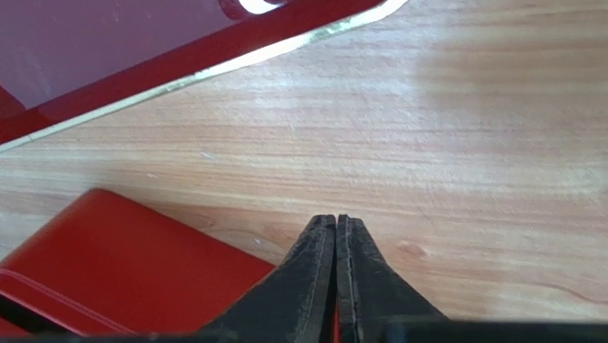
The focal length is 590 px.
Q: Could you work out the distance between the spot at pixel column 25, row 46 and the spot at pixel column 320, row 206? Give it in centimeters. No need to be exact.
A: 13 cm.
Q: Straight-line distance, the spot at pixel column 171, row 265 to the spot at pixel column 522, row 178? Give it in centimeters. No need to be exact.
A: 14 cm.
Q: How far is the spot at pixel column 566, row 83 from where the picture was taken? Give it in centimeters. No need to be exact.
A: 15 cm.
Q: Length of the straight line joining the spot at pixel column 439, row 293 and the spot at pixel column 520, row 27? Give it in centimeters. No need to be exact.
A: 10 cm.
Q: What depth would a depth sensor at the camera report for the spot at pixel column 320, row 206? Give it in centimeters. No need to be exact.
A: 21 cm.
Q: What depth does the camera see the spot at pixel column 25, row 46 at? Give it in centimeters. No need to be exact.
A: 23 cm.
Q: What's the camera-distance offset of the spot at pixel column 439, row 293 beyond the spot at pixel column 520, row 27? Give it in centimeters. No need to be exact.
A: 6 cm.
